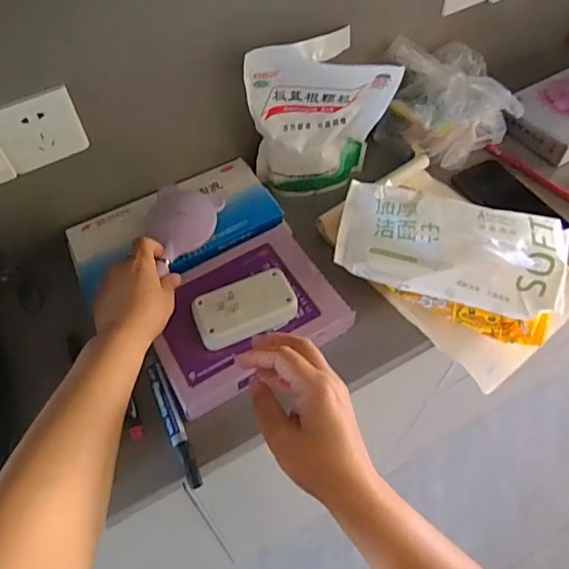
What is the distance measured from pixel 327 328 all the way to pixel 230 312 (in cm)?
11.3

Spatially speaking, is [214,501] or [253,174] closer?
[253,174]

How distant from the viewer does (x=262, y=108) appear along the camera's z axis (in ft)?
2.046

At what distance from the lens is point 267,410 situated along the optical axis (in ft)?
1.339

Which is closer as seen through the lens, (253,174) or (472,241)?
(472,241)

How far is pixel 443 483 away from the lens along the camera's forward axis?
1597 mm

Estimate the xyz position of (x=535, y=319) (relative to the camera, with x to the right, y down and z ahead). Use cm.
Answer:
(26.9, 3.2, 59.3)

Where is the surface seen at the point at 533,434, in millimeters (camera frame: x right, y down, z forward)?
(688, 402, 1594)

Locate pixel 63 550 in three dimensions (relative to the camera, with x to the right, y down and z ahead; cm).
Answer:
(-13.9, 16.3, 33.2)

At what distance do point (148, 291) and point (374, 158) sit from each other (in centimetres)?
42.9

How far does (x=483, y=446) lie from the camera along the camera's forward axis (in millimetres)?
1611

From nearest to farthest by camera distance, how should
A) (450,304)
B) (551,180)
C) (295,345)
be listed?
1. (295,345)
2. (450,304)
3. (551,180)

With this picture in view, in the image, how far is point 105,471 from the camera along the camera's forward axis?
394mm

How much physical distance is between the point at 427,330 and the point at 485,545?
1161 mm

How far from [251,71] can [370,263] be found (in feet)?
0.871

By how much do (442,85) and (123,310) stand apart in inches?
21.35

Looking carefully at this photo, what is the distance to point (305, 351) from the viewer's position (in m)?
0.431

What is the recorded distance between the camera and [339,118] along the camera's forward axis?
655 mm

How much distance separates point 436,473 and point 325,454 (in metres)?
1.340

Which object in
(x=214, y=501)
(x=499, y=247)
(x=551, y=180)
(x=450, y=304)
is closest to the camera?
(x=499, y=247)

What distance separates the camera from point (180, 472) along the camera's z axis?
0.555 meters

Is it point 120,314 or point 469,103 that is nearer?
point 120,314

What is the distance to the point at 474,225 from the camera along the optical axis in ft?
1.918
